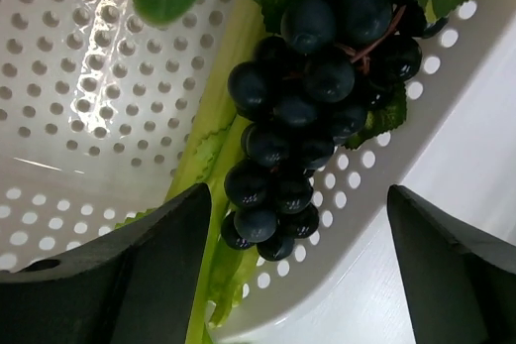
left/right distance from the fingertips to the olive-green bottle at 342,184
This photo doesn't show any olive-green bottle.
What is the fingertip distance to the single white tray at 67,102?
From the fingertips, the distance to the single white tray at 67,102 comes to 12.7cm.
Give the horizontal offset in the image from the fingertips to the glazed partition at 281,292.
There isn't a glazed partition in this view.
